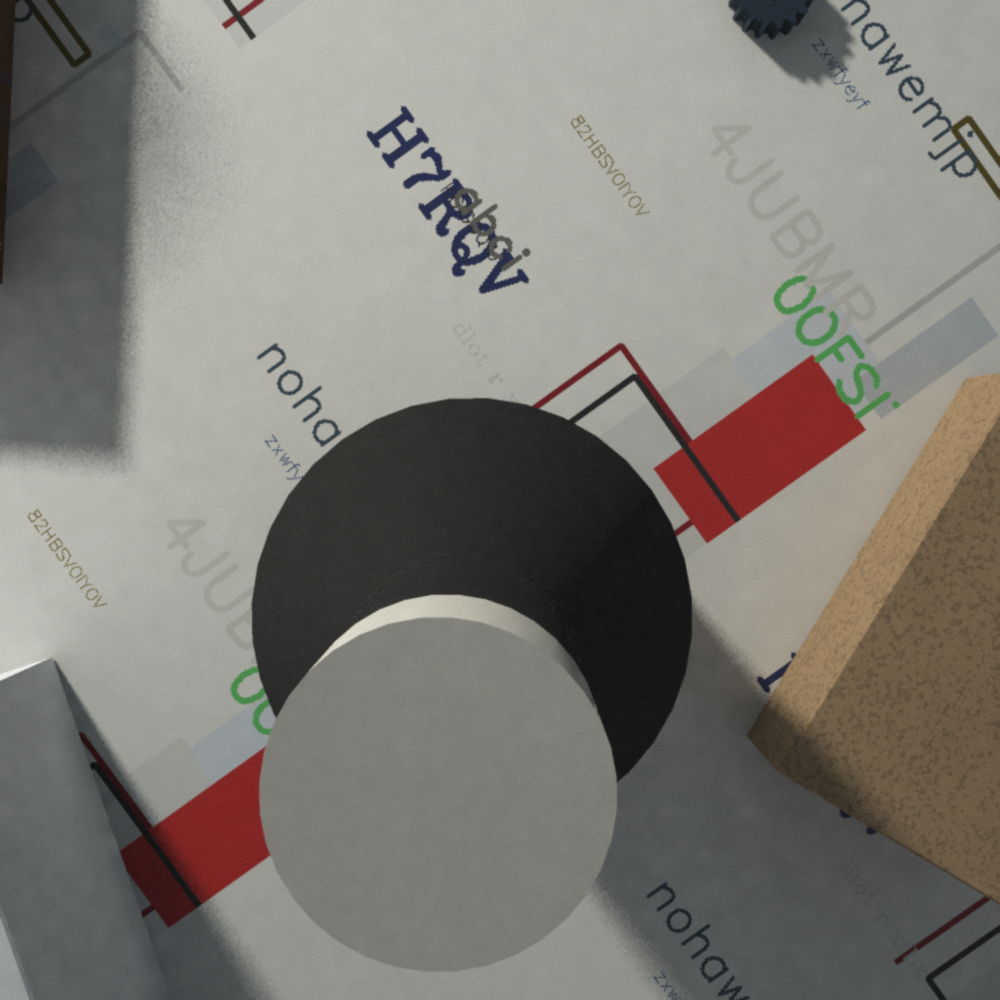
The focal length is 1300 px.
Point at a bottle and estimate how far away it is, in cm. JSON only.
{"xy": [459, 702], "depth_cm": 10.8}
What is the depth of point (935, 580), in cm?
36.3
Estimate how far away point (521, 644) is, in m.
0.11
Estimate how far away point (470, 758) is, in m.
0.11
